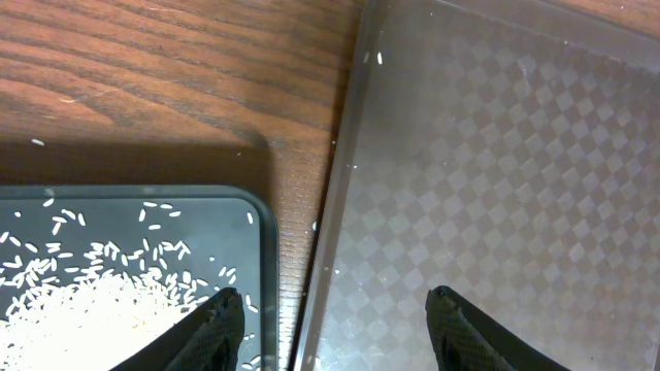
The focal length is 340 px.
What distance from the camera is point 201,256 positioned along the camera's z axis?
0.196 metres

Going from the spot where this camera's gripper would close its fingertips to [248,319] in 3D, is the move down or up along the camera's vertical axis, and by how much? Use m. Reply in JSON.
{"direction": "down", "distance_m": 0.048}

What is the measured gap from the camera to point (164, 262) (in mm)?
192

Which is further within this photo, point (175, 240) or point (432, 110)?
point (432, 110)

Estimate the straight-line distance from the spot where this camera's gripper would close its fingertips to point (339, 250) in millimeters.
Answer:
117

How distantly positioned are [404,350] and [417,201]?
0.101m

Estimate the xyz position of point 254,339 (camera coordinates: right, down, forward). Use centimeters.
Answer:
(-4.8, 9.4, 20.4)

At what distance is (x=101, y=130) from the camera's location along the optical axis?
18.6 centimetres

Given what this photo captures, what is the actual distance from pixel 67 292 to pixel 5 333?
0.117 ft

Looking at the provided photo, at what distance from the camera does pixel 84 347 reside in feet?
0.608

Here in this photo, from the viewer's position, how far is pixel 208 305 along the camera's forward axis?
3.19 inches

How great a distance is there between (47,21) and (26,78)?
0.109 feet

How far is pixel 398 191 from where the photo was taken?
0.715 ft

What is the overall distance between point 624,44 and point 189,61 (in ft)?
1.006

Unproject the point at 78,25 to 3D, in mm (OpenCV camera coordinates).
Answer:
(-139, -88, 181)

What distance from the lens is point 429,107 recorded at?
22.0 centimetres

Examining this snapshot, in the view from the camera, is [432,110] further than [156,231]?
Yes

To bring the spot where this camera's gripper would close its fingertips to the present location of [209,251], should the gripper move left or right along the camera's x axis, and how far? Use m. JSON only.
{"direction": "left", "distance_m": 0.072}

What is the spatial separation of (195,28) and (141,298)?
0.520ft

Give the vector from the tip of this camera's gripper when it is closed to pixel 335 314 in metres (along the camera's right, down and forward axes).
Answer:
(0.002, 0.048, 0.118)

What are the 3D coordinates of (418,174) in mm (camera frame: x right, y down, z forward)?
(56, -8, 220)

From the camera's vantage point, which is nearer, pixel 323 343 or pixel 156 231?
pixel 156 231

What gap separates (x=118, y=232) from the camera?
0.186 meters

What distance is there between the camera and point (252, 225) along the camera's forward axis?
0.201 meters
